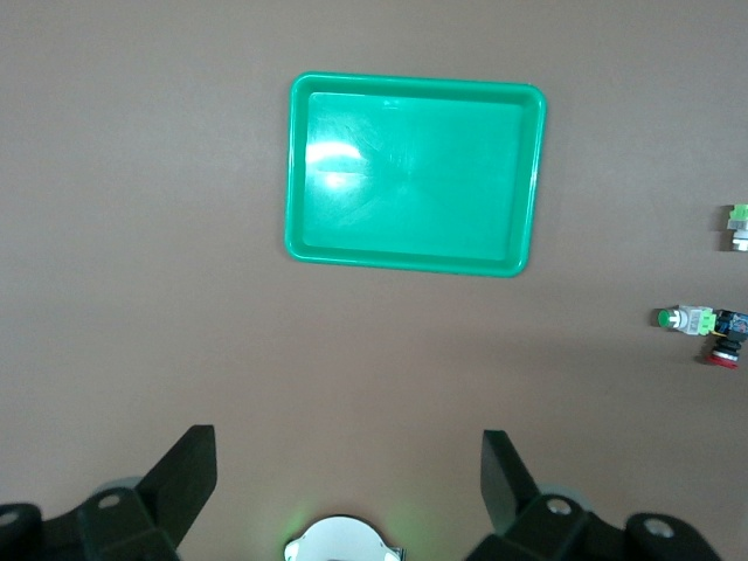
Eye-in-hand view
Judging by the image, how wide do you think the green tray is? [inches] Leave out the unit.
13.1
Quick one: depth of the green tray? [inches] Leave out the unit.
24.8
